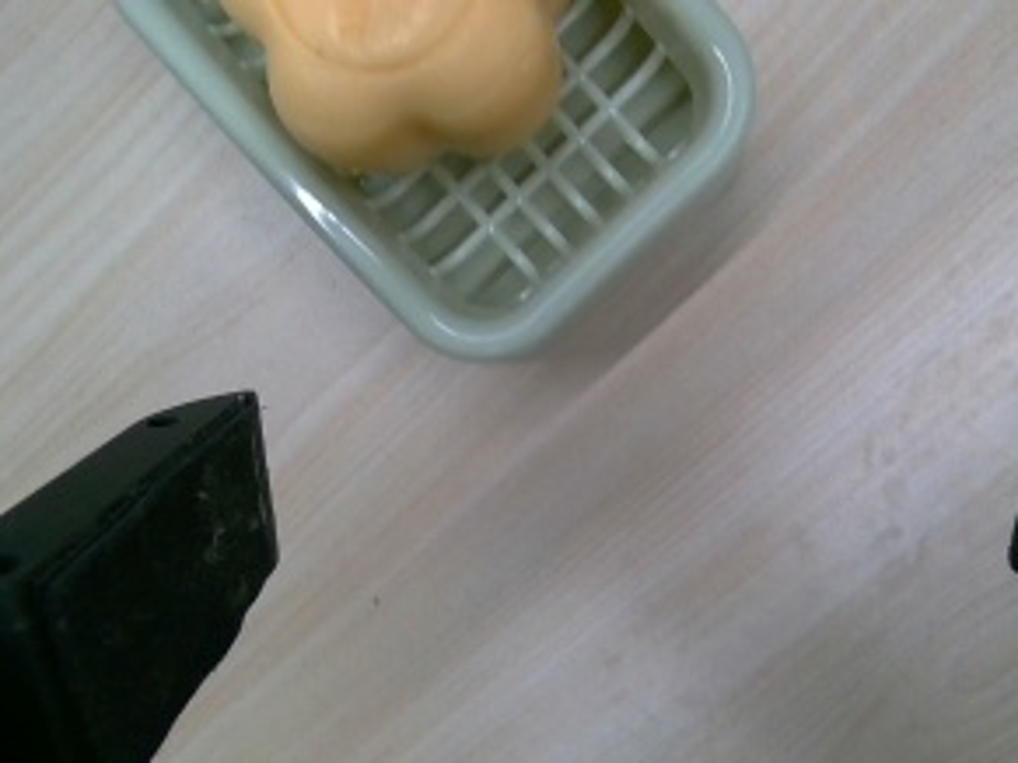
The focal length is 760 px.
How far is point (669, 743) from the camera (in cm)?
19.5
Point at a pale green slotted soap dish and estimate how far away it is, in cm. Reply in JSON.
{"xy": [484, 243], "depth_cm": 17.4}
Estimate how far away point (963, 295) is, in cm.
17.4
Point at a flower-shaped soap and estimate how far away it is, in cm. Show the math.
Location: (407, 78)
Opposite edges: (271, 85), (557, 85)
Size in the image = 557 - 271 = 286 px
Real size ≈ 5.0 cm
Distance = focal length × real size / size in the image = 760 × 5.0 / 286 = 13.3 cm
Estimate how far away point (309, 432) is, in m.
0.191
